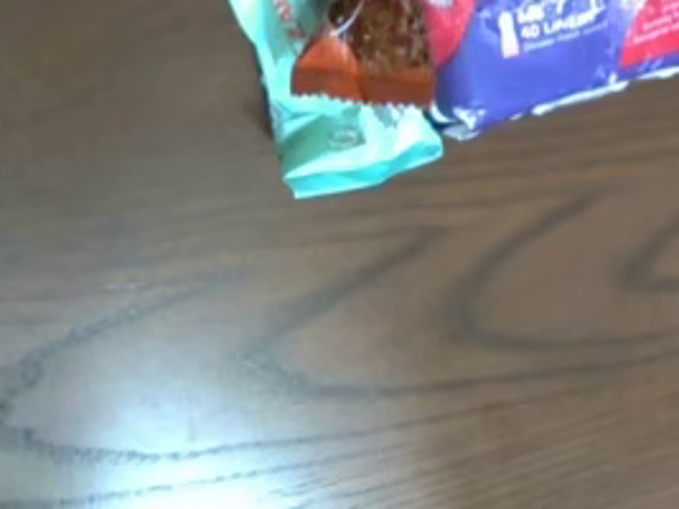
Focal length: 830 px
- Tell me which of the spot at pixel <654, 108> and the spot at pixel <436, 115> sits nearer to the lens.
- The spot at pixel <436, 115> is nearer.
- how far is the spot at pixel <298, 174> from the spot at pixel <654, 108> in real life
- Approximately 19.9 centimeters.
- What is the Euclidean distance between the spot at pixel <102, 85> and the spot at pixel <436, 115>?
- About 13.5 centimeters.
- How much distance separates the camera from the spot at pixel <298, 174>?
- Roughly 31.4 centimeters.
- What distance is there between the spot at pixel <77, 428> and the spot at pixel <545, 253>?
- Just about 22.8 centimeters.
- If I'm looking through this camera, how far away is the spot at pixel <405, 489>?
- 39.8 centimeters from the camera.
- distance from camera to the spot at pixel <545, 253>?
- The depth is 40.1 centimeters.
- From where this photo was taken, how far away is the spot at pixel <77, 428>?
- Roughly 34.5 centimeters from the viewpoint.
